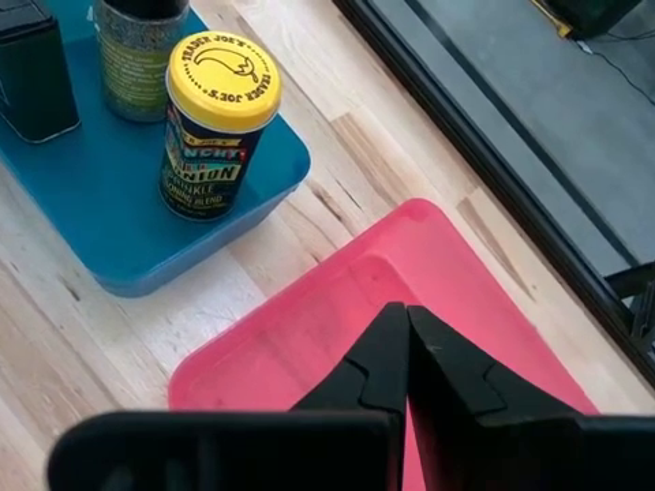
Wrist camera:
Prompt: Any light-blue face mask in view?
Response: Nope.

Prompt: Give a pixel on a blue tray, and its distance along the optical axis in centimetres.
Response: <135, 232>, 27.3 centimeters

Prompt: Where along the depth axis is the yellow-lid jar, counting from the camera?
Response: Roughly 19.9 centimeters.

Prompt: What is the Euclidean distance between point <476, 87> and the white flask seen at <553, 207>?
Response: Not found.

